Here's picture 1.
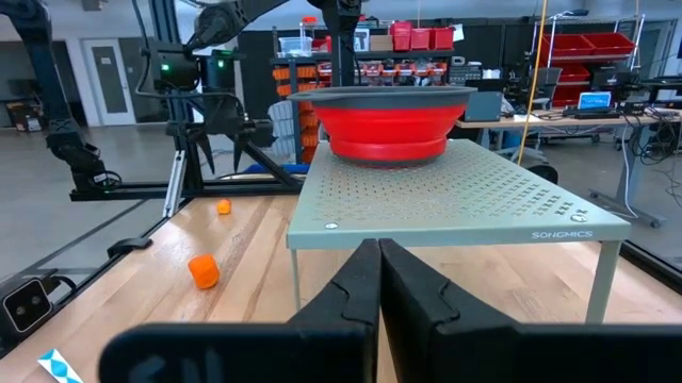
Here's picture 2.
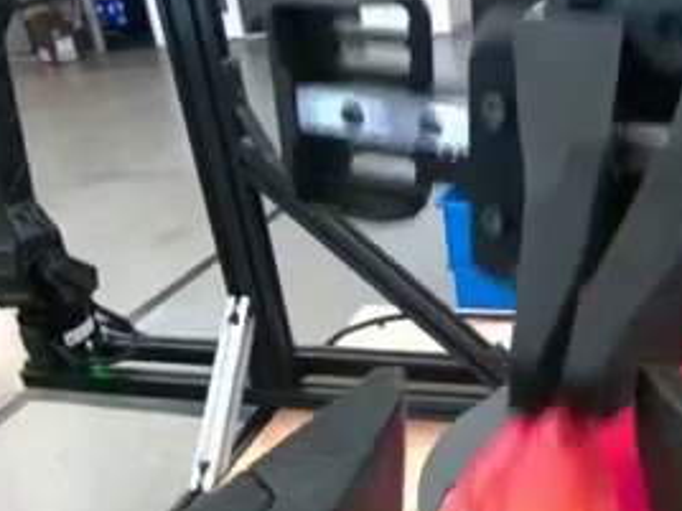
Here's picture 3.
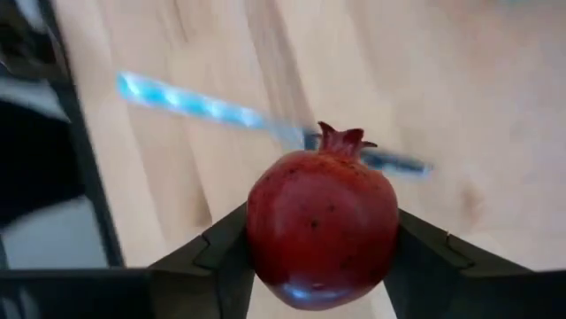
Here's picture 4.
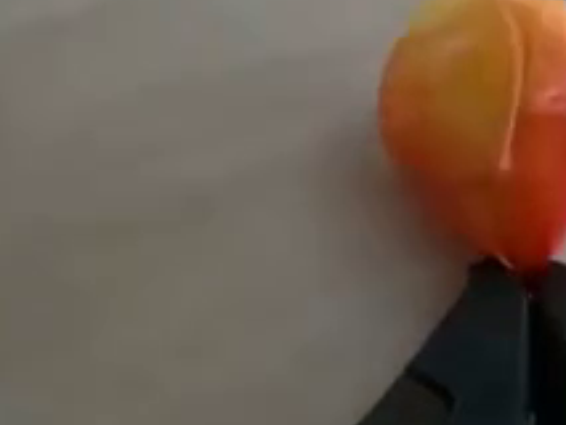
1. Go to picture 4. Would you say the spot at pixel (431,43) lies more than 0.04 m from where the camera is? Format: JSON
{"answer": true}
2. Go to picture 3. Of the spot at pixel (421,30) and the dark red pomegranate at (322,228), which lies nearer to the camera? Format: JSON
{"answer": "dark red pomegranate at (322,228)"}
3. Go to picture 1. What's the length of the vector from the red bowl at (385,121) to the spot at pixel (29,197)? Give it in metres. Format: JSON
{"answer_m": 4.39}
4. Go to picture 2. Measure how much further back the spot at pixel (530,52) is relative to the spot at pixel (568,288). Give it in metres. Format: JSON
{"answer_m": 0.04}
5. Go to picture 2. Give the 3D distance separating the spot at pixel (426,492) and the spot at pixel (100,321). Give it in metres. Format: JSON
{"answer_m": 0.66}
